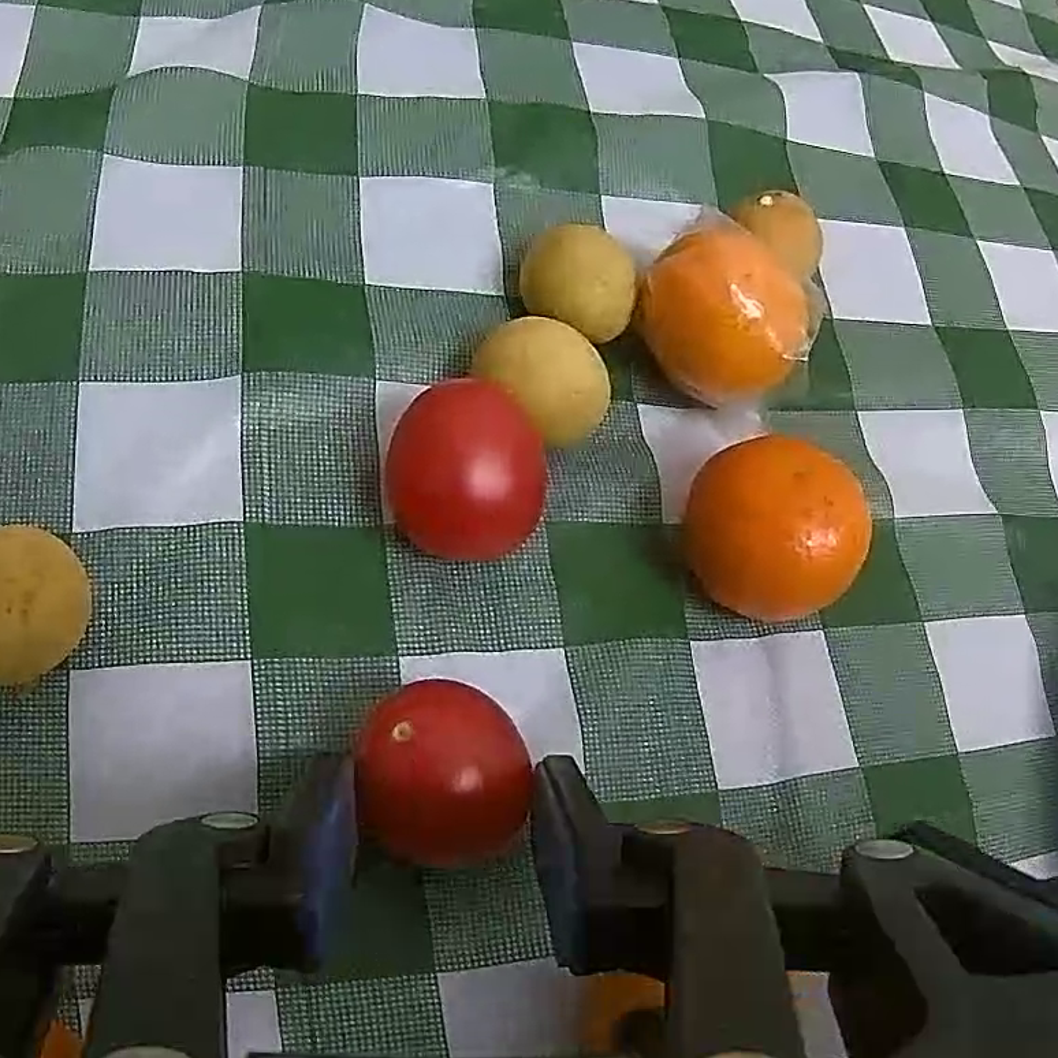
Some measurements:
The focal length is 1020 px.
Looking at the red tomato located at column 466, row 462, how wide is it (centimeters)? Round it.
About 3 cm, judging by the image.
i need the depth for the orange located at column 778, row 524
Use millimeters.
190 mm.
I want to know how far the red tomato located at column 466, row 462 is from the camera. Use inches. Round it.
7 in or so.
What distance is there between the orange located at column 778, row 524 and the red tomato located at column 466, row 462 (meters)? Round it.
Straight line: 0.06 m.
